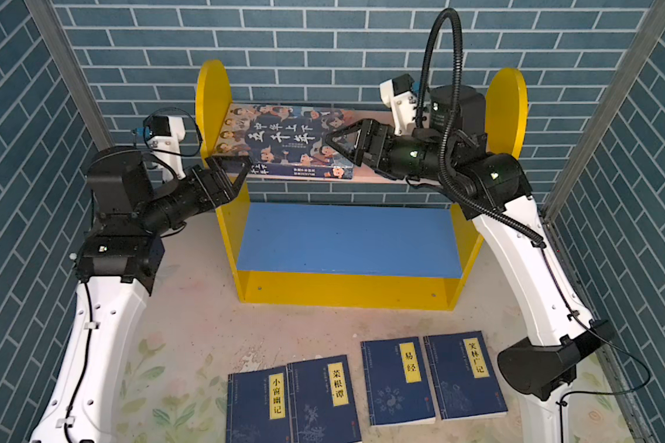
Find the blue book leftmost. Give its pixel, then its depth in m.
(258, 401), 0.882 m
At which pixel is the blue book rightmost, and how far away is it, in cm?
(466, 383), 90.7 cm
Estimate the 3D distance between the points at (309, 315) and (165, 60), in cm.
65.5
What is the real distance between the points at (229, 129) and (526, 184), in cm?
50.2
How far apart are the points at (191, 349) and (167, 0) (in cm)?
72.5
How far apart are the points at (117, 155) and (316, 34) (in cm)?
57.8
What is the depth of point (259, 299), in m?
1.055
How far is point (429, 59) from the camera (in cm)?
60.0
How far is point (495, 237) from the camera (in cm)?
54.1
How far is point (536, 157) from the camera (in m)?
1.141
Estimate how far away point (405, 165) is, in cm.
61.9
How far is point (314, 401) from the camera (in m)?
0.877
